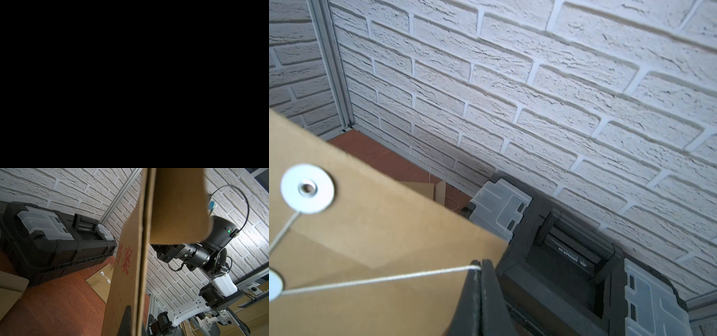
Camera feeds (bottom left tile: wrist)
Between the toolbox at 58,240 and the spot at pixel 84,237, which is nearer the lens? toolbox at 58,240
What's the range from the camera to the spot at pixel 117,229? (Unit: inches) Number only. 32.1
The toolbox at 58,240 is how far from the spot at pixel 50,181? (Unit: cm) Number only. 26.9
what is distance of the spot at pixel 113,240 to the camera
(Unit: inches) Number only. 22.1
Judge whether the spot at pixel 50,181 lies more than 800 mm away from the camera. No.
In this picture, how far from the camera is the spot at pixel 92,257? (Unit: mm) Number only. 440
